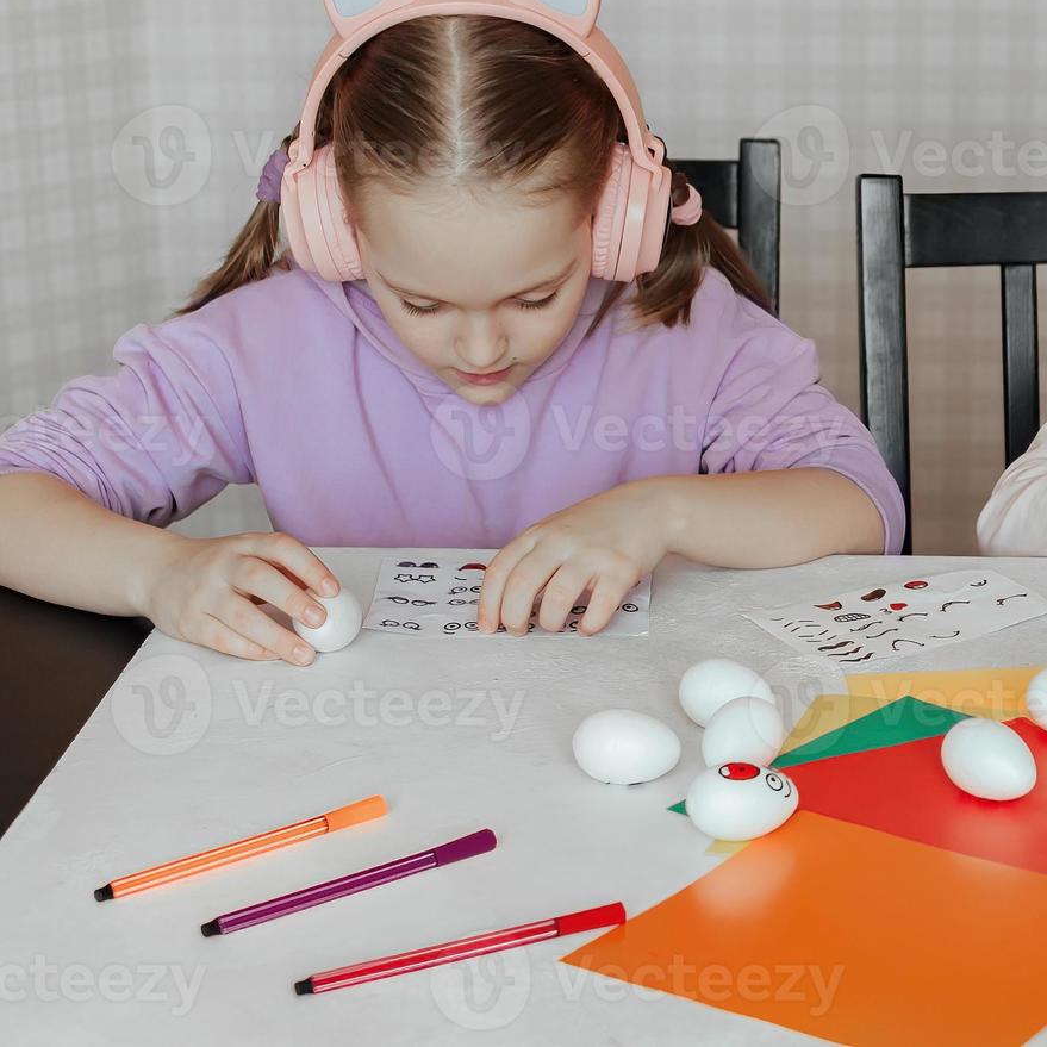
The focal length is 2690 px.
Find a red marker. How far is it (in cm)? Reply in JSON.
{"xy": [461, 947], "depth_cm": 108.3}
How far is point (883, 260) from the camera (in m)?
1.713
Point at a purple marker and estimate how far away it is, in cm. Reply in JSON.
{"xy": [353, 882], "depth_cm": 112.4}
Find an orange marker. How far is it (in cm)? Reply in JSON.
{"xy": [244, 848], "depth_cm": 114.6}
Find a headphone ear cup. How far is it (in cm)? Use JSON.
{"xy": [610, 218], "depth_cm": 155.0}
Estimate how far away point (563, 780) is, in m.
1.211
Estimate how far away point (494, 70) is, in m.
1.507
